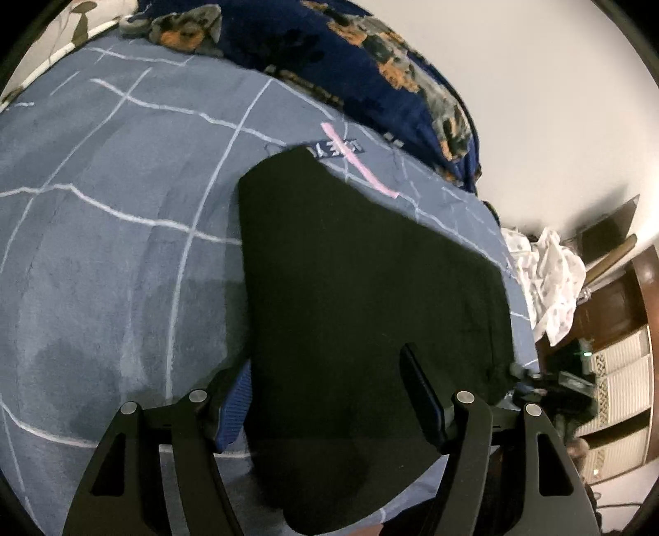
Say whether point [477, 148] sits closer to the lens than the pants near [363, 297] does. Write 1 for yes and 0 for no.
0
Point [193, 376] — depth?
0.108 metres
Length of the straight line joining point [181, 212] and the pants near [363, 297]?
0.129 metres
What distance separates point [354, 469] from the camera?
0.112 metres
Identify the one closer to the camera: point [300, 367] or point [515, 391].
point [300, 367]
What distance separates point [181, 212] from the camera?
0.134 metres
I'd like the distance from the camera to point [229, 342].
0.127 metres
